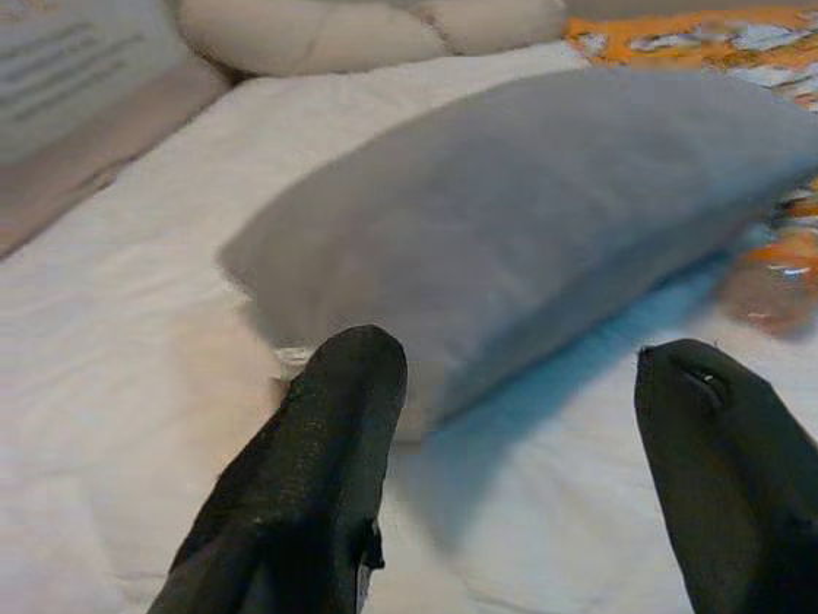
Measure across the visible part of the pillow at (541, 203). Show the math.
Physical span ≈ 17.6 cm
Opposite edges: (472, 93), (611, 315)
Apparent span = √((611 - 472)² + (315 - 93)²) = 262 px
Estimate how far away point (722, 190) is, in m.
0.370
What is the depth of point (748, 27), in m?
1.055
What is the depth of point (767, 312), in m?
0.394
